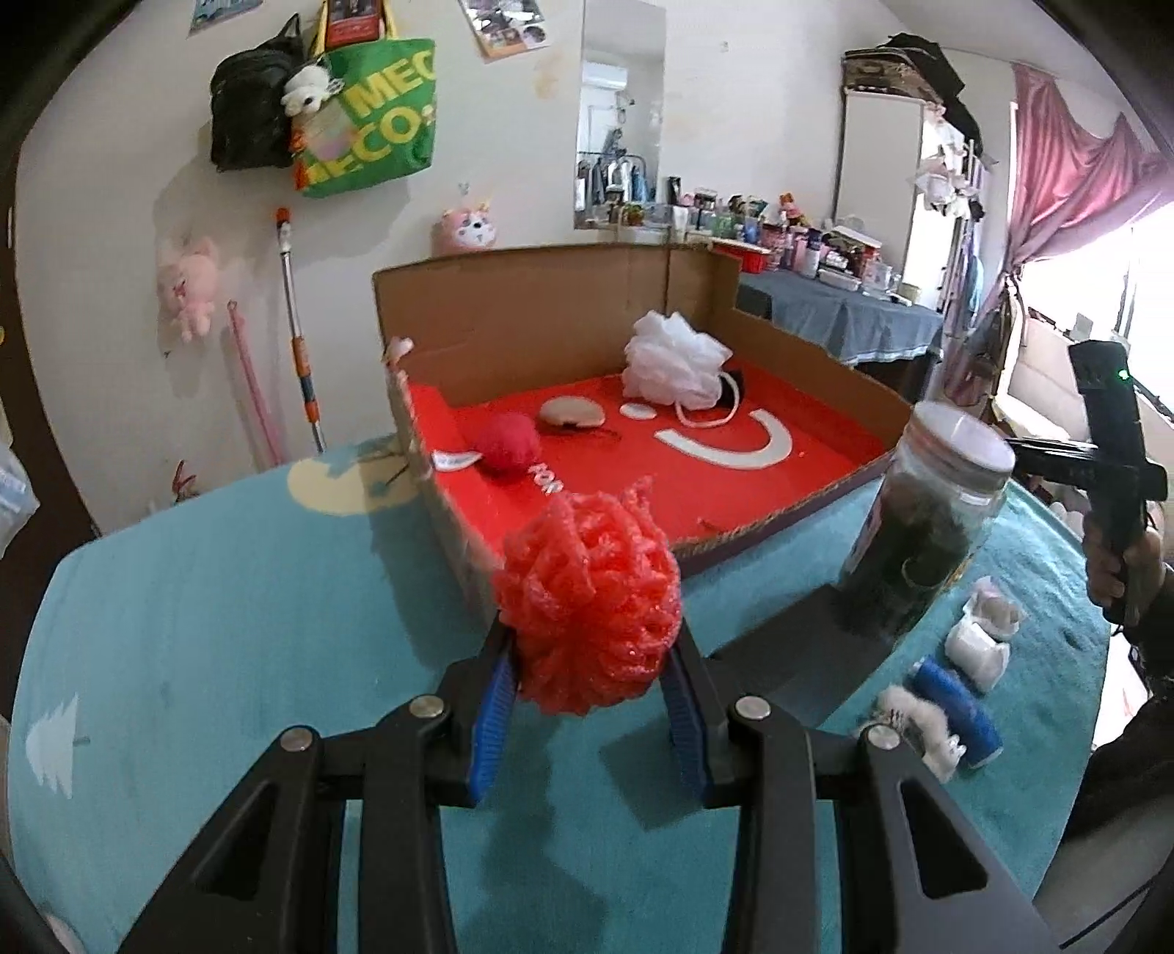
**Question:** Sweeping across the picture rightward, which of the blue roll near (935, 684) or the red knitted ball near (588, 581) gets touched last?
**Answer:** the blue roll

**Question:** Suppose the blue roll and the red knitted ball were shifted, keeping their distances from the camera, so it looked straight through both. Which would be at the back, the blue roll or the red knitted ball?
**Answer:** the blue roll

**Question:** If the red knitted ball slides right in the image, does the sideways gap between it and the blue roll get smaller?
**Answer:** yes

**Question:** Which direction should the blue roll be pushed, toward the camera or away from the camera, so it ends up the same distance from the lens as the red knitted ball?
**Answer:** toward the camera

